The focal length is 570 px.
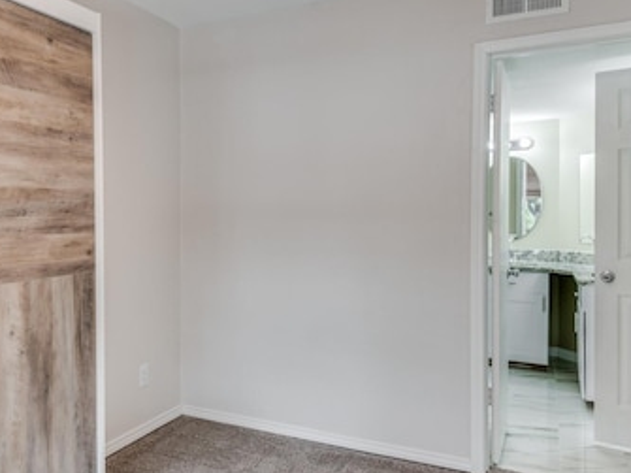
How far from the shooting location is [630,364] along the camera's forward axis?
3.28m

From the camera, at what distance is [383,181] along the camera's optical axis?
3.09m

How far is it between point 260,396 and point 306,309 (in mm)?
618

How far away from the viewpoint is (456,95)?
2915 mm

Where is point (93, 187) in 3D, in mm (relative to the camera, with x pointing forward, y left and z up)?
(2227, 917, 202)

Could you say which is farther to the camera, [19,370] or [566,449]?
[566,449]

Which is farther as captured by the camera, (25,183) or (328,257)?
(328,257)

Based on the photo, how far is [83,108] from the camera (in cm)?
215

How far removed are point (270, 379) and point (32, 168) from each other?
6.54 feet

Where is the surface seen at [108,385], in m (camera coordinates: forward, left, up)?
(3.03, 1.13, -0.80)

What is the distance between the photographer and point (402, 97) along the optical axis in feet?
9.91

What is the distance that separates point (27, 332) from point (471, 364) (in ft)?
6.79

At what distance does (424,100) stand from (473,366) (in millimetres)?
1362

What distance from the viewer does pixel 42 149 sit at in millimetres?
1974

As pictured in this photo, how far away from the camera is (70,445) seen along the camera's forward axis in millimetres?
2205

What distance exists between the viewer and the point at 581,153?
5349 mm

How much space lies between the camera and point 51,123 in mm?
2004

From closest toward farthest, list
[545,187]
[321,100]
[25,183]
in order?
1. [25,183]
2. [321,100]
3. [545,187]

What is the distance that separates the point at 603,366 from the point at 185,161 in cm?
269

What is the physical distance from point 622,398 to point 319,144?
2.16m

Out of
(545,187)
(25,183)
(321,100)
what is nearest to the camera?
(25,183)

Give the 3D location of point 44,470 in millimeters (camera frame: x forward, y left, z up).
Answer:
(2091, 1017, -865)

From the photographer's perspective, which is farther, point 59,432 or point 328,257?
point 328,257
